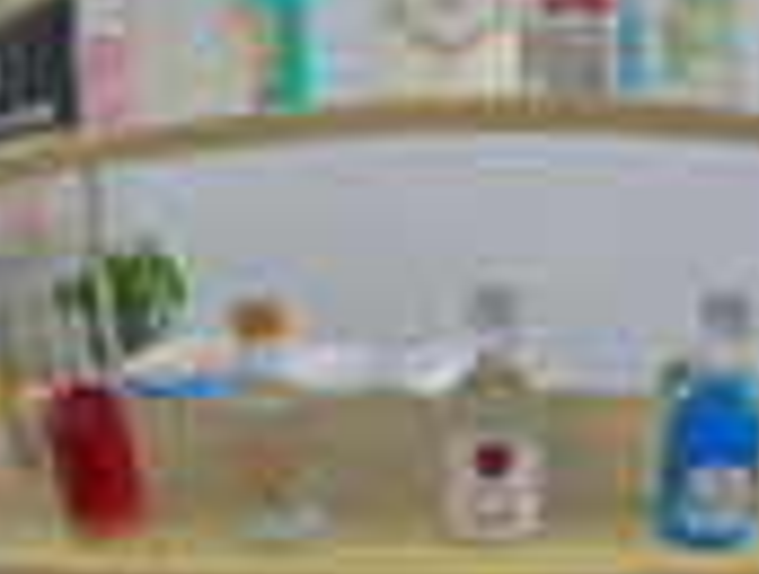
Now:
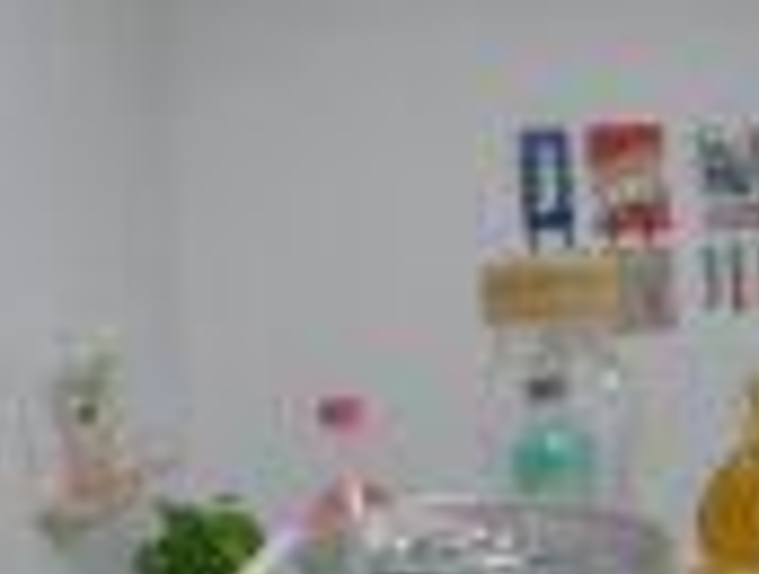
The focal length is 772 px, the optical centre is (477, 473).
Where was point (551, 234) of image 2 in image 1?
hidden
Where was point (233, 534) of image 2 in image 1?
[147, 269]
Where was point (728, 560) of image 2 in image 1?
hidden
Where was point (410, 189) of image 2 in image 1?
out of view
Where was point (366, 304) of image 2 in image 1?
hidden
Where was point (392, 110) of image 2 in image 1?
out of view
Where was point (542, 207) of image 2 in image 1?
out of view
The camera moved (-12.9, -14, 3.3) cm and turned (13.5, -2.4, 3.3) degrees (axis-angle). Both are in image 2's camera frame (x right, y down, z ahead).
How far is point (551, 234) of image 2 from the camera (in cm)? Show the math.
Same point in image 1: hidden, so can't triangulate
Depth ≈ 193.1 cm
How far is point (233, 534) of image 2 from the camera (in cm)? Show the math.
Same point in image 1: (147, 269)
Lens distortion: too large to triangulate
Depth ≈ 141.5 cm
